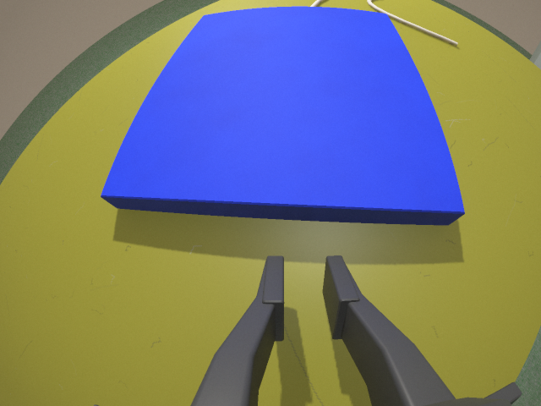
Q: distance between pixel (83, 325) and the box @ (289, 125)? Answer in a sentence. It's about 7.3 inches.
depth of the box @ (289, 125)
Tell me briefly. About 5.2 inches.
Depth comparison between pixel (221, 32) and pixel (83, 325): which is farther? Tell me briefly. Looks like pixel (221, 32).
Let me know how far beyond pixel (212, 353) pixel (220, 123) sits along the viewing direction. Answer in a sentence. Pixel (220, 123) sits 1.3 inches further back.
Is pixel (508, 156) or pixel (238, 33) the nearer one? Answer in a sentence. Pixel (508, 156) is nearer the lens.
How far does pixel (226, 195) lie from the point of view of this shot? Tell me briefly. 4.7 inches, roughly.
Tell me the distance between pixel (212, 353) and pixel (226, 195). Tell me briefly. About 3.2 inches.
